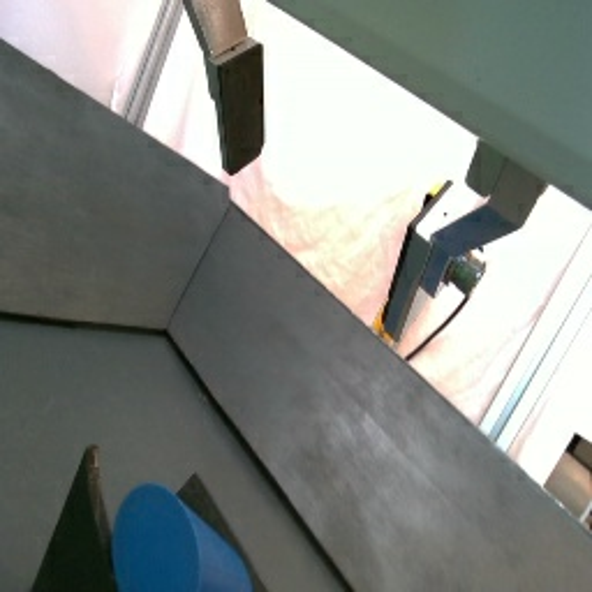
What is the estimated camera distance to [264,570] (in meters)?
0.302

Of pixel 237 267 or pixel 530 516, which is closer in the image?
pixel 530 516

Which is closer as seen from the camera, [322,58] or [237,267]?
[237,267]

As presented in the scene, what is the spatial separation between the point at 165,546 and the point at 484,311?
48.6 cm

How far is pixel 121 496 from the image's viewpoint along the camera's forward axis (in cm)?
27.3

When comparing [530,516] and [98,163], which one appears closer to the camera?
[530,516]

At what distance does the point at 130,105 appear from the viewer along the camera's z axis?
0.913m

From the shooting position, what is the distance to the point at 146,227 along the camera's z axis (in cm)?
47.7

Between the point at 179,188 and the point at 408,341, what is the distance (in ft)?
1.276

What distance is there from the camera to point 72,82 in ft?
2.833

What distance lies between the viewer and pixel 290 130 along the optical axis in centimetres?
67.3

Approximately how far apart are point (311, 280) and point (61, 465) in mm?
356

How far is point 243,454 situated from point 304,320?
0.158 m

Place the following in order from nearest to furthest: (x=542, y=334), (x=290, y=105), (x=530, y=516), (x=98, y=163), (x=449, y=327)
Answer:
(x=530, y=516), (x=98, y=163), (x=542, y=334), (x=449, y=327), (x=290, y=105)

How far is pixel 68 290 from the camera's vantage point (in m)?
0.381

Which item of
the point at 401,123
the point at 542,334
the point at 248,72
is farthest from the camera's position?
the point at 401,123

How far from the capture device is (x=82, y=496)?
0.596 ft

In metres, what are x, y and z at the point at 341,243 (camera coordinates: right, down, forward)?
(0.087, -0.069, 0.609)

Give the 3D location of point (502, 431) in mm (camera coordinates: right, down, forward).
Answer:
(268, 125, 450)

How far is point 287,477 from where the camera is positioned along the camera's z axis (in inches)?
15.12

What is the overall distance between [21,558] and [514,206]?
0.891 feet

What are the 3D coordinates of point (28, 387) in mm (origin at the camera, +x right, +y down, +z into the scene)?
(-215, 55, 296)

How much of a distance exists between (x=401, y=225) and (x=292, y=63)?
1.058ft
